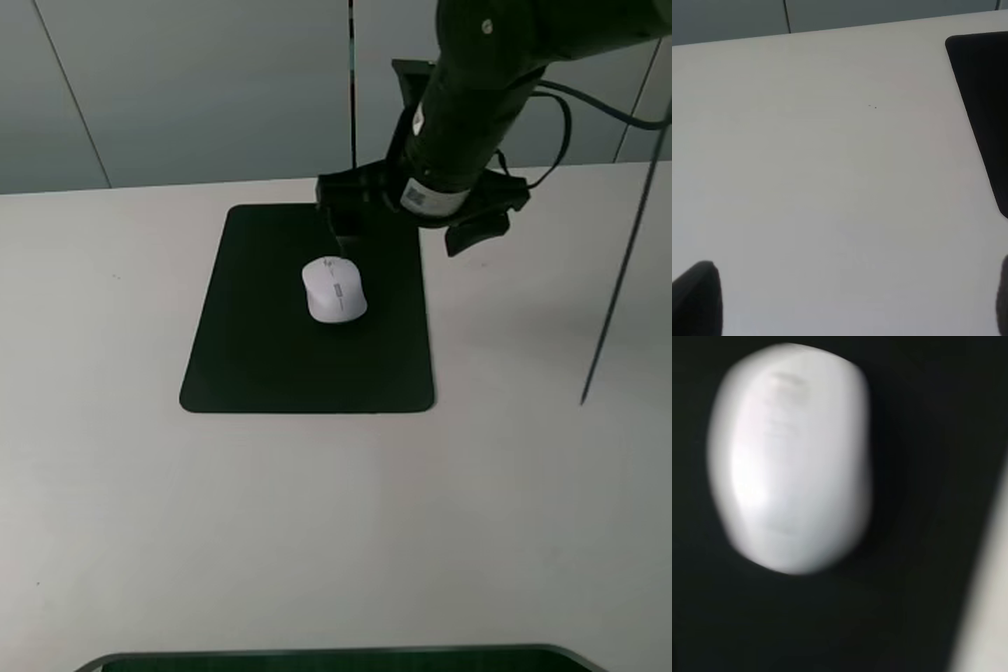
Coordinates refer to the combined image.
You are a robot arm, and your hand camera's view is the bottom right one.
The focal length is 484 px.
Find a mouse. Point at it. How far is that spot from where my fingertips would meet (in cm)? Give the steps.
Where the fingertips would meet: pixel (850, 602), depth ≈ 12.0 cm
Mouse: pixel (790, 457), depth ≈ 21.8 cm
Ahead = object depth - fingertip depth = 21.8 - 12.0 = 9.8 cm
Right of the fingertips ≈ -2.5 cm
Down from the fingertips ≈ -4.1 cm
Total distance = √(ahead² + right² + down²) = √(9.8² + (-2.5)² + (-4.1)²) = 10.9 cm
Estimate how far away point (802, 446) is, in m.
0.219
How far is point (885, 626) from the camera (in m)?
0.249
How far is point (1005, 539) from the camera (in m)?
0.234
